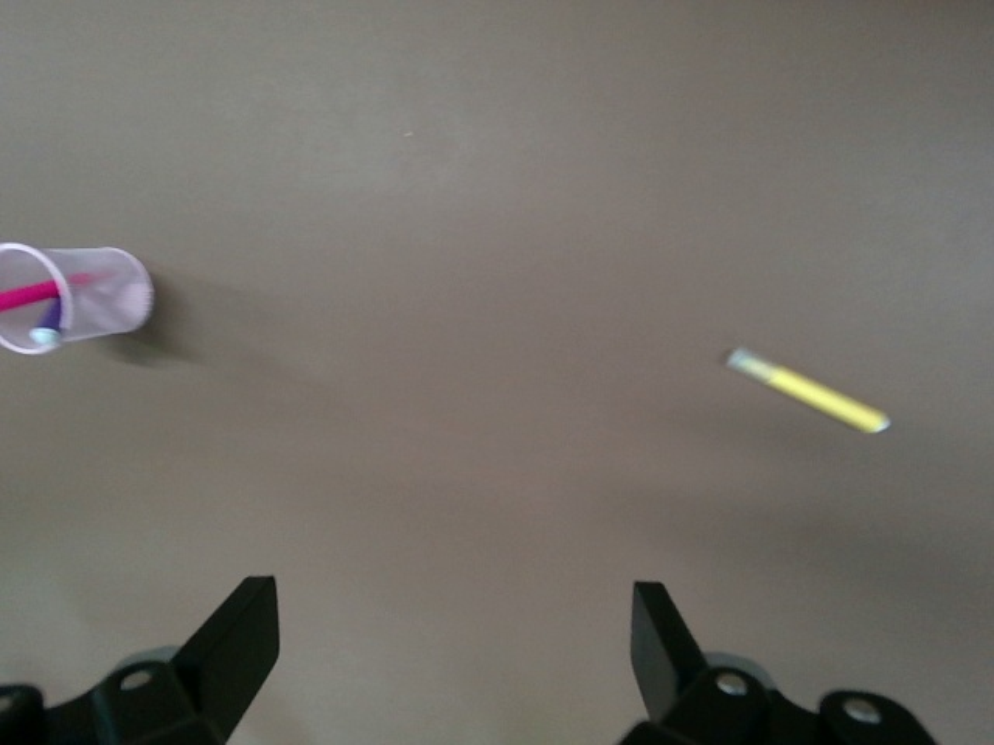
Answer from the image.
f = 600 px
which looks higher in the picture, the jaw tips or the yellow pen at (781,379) The yellow pen at (781,379) is higher in the picture.
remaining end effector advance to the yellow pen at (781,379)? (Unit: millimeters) 322 millimeters more.
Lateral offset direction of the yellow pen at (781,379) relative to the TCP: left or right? For the yellow pen at (781,379), it's right.
